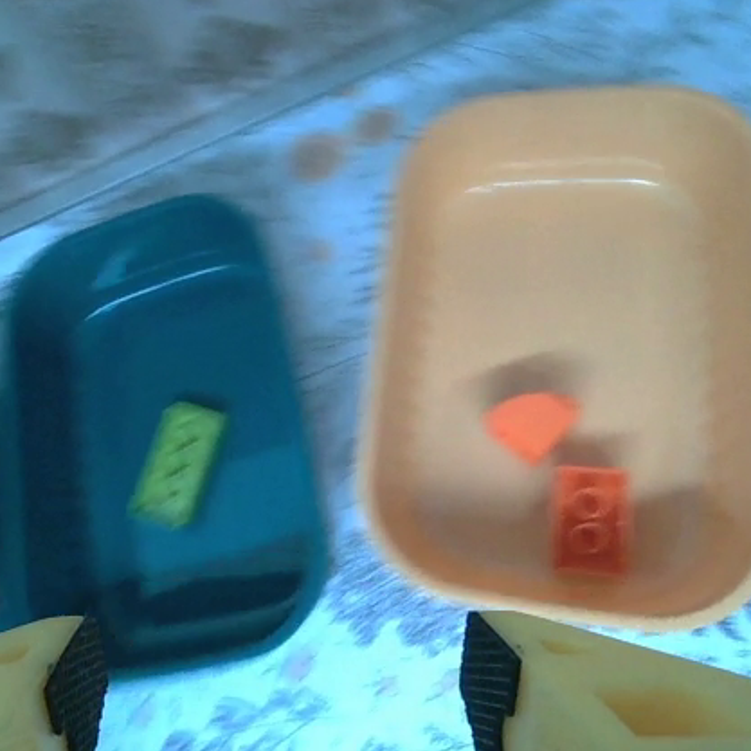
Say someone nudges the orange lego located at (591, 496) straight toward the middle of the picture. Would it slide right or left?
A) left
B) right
A
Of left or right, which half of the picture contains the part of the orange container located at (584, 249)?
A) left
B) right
B
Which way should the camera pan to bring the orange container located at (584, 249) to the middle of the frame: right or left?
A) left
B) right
B
